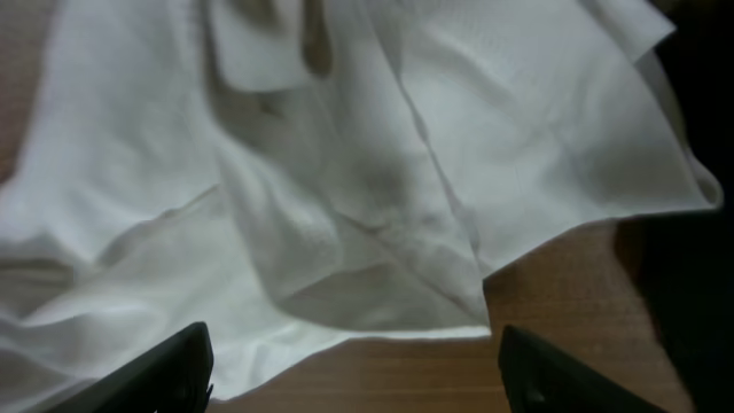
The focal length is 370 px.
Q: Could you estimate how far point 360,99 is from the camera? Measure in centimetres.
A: 11.7cm
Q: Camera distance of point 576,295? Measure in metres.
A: 0.145m
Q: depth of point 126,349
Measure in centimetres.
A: 21.4cm
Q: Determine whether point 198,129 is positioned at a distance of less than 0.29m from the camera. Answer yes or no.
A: yes
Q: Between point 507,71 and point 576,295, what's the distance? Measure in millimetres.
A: 94mm
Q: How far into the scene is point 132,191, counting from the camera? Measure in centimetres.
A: 15.3cm
